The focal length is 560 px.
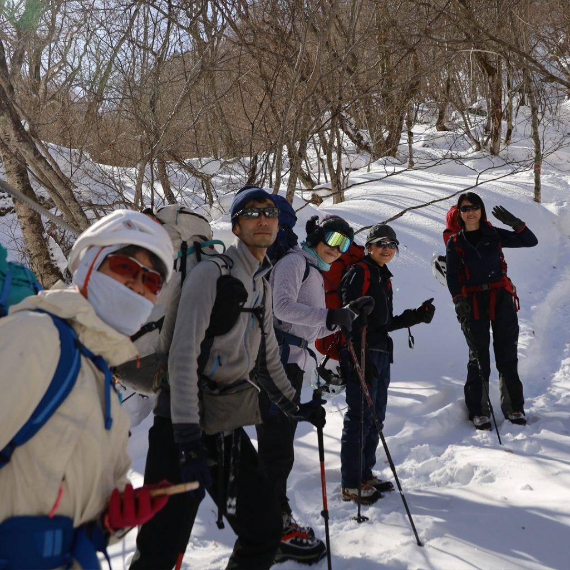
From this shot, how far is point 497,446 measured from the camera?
4.41 metres

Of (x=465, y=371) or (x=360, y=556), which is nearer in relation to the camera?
(x=360, y=556)

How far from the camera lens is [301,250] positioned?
11.0 feet

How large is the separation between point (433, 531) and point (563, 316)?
5.65m

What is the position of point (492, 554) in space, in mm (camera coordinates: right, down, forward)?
(1080, 1401, 2891)

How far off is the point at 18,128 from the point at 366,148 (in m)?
6.83

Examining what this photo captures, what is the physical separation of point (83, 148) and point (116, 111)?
674 mm

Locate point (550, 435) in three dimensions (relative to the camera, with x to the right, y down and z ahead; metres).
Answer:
(2.12, 1.20, 4.43)

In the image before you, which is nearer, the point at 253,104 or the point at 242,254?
the point at 242,254

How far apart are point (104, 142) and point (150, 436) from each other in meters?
5.37

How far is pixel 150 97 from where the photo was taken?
19.8 feet

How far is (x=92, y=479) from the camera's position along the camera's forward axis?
1435 millimetres

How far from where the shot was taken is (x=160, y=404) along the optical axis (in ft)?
7.77

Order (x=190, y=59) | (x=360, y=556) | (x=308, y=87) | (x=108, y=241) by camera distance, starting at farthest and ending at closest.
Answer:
(x=190, y=59)
(x=308, y=87)
(x=360, y=556)
(x=108, y=241)

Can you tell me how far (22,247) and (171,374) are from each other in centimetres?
765

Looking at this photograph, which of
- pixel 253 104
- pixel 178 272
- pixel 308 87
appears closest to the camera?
pixel 178 272

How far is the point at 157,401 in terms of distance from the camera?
94.5 inches

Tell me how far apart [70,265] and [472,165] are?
17.7 metres

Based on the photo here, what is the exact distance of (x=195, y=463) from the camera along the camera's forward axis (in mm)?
2109

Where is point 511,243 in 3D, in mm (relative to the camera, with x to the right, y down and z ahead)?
(2015, -369, 4945)

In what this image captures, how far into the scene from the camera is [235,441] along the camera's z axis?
2.39 m

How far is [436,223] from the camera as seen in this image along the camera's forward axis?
32.6ft
